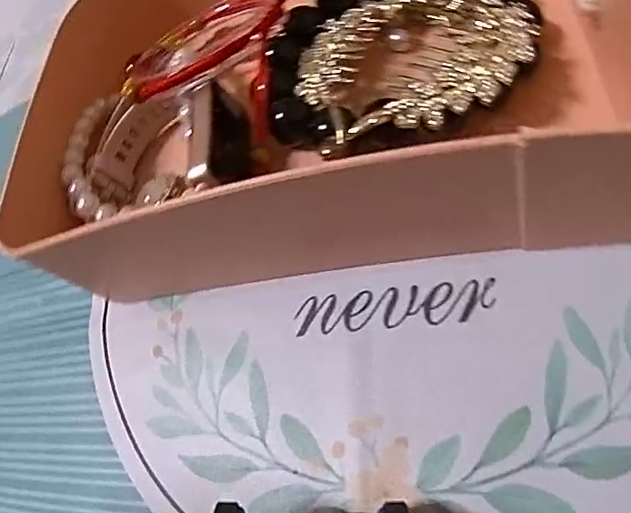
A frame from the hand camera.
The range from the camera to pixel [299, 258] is 146 millimetres.
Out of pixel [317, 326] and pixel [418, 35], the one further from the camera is pixel [418, 35].
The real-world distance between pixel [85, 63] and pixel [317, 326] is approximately 135 millimetres.
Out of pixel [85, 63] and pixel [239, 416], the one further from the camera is pixel [85, 63].
